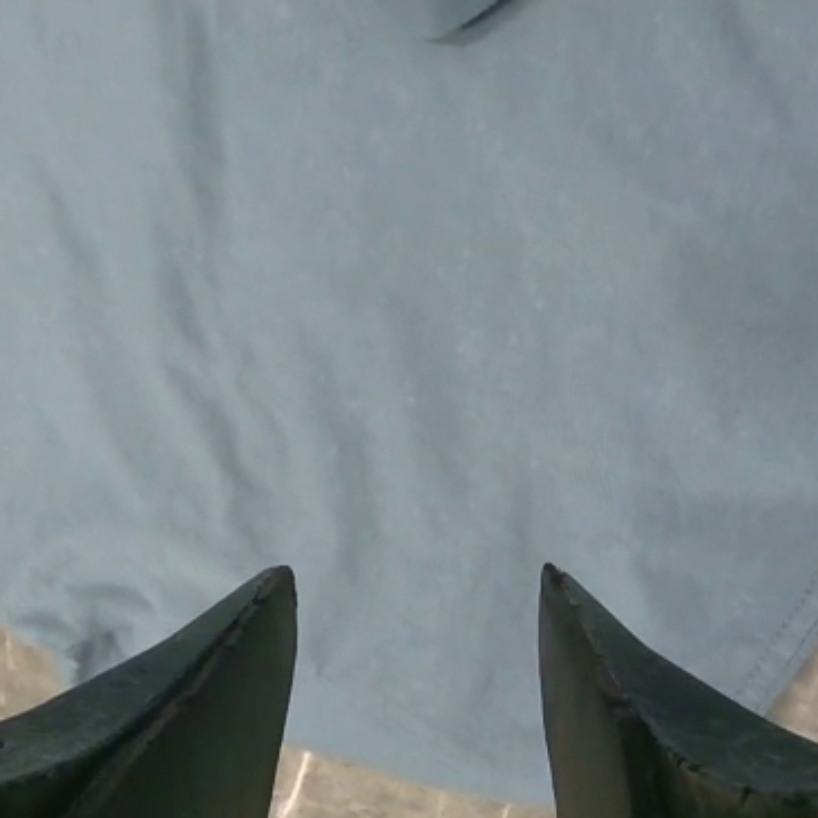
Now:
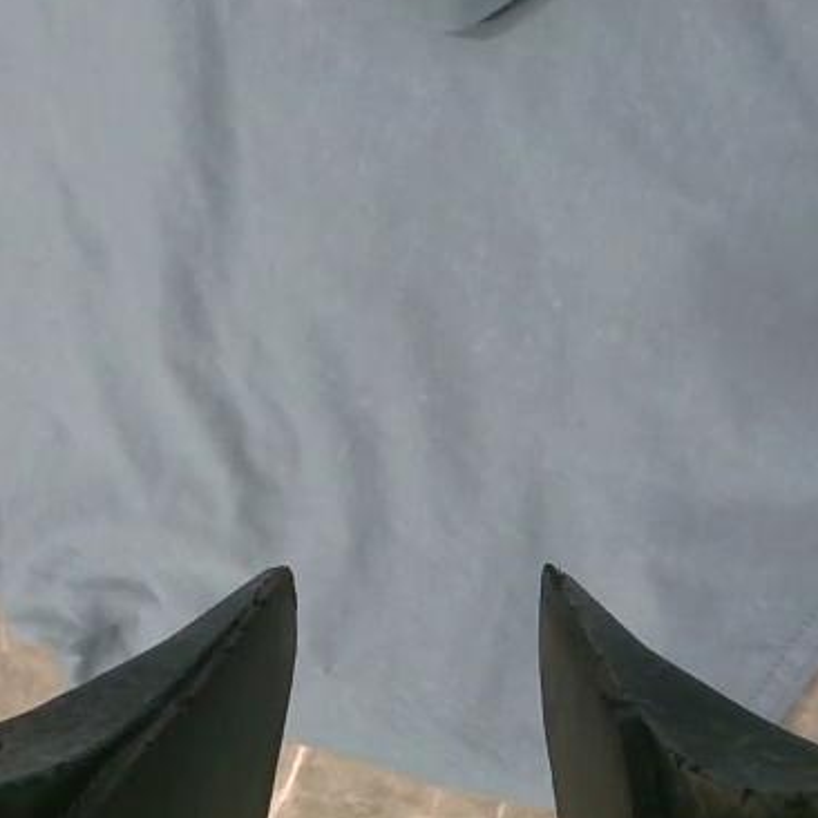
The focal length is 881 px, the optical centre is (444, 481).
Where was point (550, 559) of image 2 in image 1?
[549, 558]
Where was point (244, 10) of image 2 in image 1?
[230, 22]
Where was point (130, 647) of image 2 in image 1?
[126, 650]
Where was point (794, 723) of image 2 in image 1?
[791, 715]
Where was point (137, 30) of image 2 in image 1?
[126, 44]
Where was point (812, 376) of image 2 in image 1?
[791, 370]
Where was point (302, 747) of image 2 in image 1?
[306, 754]
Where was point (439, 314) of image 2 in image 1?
[424, 316]
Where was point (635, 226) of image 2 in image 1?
[615, 226]
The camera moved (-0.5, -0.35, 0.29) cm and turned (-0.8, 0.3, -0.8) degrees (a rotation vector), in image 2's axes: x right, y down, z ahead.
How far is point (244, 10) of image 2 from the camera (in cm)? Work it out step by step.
In image 1: (230, 22)
Lens distortion: small
With the camera's turn undone = (230, 22) rotated by (0.8, -0.3, 0.8) degrees = (230, 3)
Parallax in x = 230 - 244 = -14 px
Pixels from centre = 230 - 444 = -214 px
Depth = (focal length * move right - pixels from centre * move ahead) / parallax = (881 * (-0.5) - (-214) * 0.29) / (-14) = (-440.5 - (-62.06)) / (-14) = -378.44 / (-14) = 27.0 cm
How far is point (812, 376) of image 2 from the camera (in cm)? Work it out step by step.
In image 1: (791, 370)
Lens distortion: small
With the camera's turn undone = (791, 370) rotated by (0.8, -0.3, 0.8) degrees = (788, 363)
Parallax in x = 788 - 812 = -24 px
Pixels from centre = 788 - 444 = 344 px
Depth = (focal length * move right - pixels from centre * move ahead) / parallax = (881 * (-0.5) - 344 * 0.29) / (-24) = (-440.5 - 99.76) / (-24) = -540.26 / (-24) = 22.5 cm
